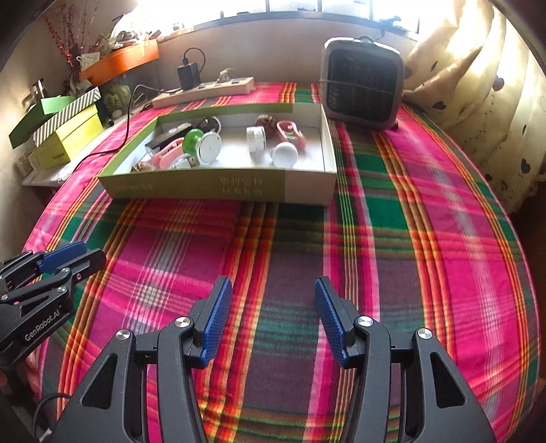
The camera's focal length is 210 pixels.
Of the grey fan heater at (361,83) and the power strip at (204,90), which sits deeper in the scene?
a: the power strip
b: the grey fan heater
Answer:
a
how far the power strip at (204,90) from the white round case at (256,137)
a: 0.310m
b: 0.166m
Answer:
a
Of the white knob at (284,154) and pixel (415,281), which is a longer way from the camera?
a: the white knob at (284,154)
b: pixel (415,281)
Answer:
a
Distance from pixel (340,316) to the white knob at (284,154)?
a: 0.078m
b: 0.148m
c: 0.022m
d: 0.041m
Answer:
b
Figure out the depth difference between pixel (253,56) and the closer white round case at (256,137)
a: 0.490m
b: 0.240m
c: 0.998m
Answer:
b
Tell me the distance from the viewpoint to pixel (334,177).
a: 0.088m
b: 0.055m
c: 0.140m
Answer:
c
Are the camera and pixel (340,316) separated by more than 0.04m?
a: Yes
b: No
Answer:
a
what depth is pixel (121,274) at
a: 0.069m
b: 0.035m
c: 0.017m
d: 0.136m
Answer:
d
